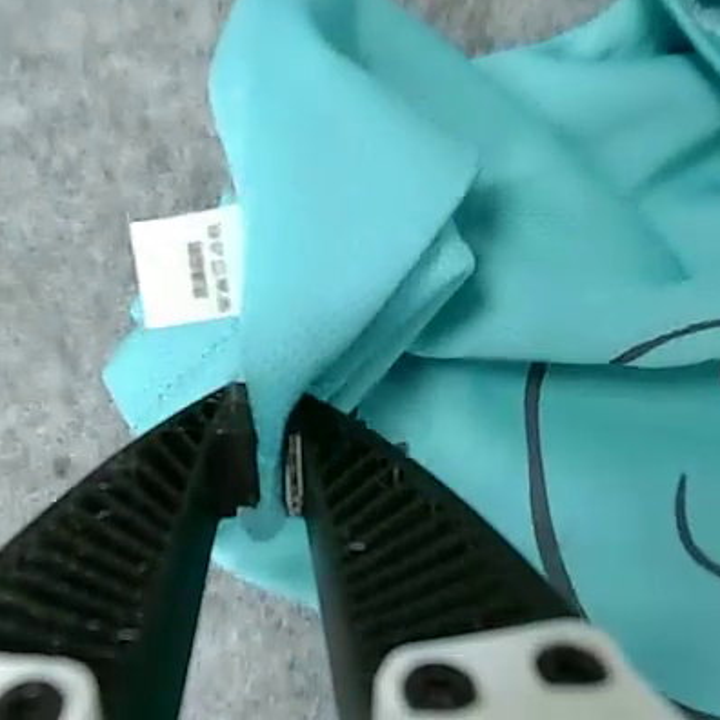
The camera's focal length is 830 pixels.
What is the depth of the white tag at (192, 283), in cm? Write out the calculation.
Actual size ≈ 1.9 cm
Edges: (181, 215), (199, 321)
Size in pixels = √((199 - 181)² + (321 - 215)²) = 108 px
Depth = focal length · actual size / size in pixels = 830 · 1.9 / 108 = 14.6 cm
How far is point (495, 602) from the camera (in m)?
0.086
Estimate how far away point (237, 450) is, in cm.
12.0
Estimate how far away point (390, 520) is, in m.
0.100
